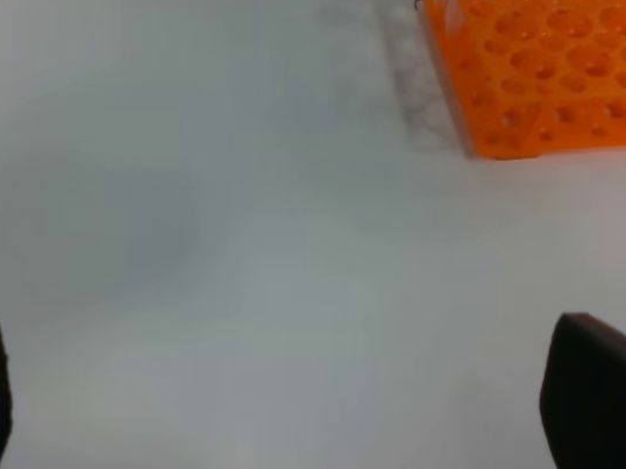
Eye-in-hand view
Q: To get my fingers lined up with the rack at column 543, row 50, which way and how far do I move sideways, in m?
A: Approximately 0.157m to the right.
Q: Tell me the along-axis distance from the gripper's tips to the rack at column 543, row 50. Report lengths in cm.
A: Close to 29.4cm.
